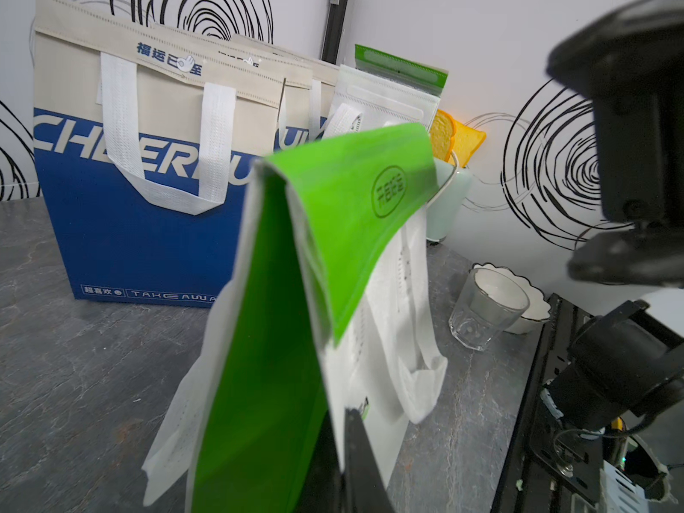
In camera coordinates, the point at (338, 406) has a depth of 3.0 in.
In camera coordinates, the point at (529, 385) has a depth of 15.6 in.
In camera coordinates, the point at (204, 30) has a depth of 22.3 in.
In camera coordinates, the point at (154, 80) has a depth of 9.9 in.
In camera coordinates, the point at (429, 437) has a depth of 12.0 in.
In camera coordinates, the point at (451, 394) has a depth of 13.8 in.
